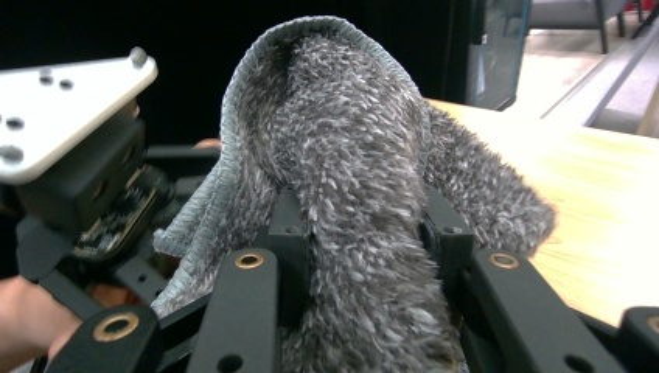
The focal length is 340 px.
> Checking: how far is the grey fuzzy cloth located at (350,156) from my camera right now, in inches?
3.4 in.
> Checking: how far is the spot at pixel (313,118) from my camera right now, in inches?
3.8 in.
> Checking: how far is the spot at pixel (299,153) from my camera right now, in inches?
3.6 in.
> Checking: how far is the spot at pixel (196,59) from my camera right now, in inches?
35.8 in.
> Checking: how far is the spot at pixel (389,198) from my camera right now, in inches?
3.2 in.
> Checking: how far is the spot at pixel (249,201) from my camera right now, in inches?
3.9 in.
